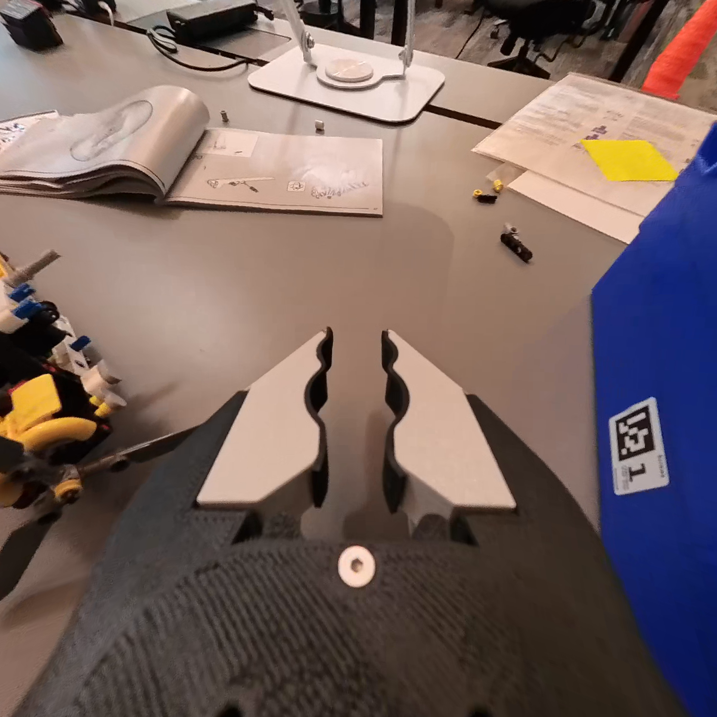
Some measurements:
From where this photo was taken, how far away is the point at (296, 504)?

0.070 m

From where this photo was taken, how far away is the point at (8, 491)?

0.110 m

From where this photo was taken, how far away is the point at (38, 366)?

0.125 m

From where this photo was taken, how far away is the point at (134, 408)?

0.173 m

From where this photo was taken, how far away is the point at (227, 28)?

0.476 m

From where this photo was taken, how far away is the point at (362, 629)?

0.043 m

